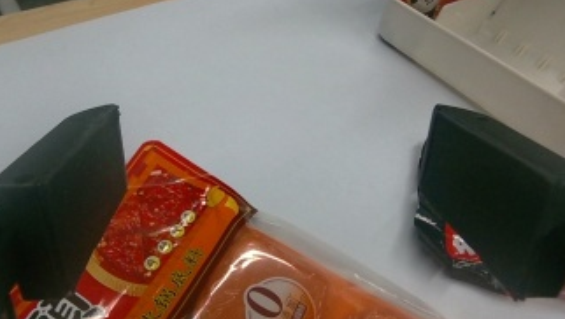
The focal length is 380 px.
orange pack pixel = (264, 293)
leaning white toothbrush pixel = not visible
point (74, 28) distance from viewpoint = 0.331 metres
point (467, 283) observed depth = 0.249 metres
